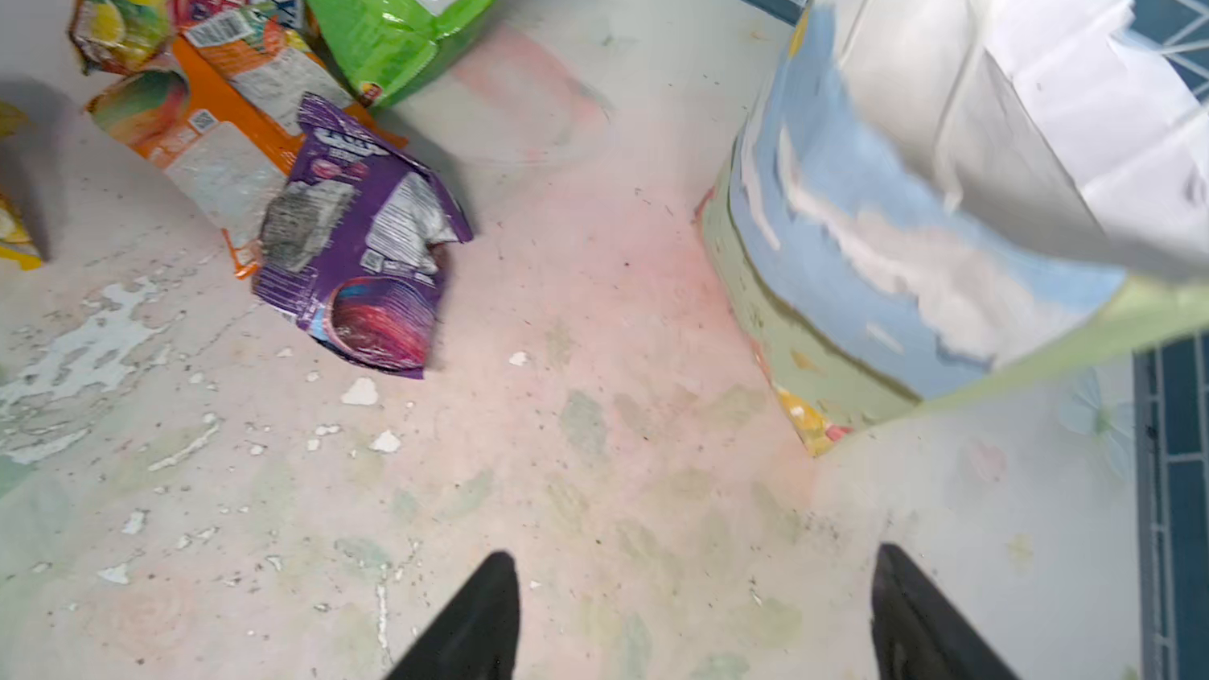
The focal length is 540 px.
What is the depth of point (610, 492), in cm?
38.4
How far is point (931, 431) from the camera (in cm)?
46.4
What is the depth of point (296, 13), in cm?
40.1
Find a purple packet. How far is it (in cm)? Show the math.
Position in the image: (359, 215)
Opposite edges: (322, 344), (394, 148)
Apparent size = √((394 − 322)² + (344 − 148)²) = 209 px
Physical size ≈ 13.0 cm
Distance = focal length × physical size / apparent size = 540 × 13.0 / 209 = 33.6 cm
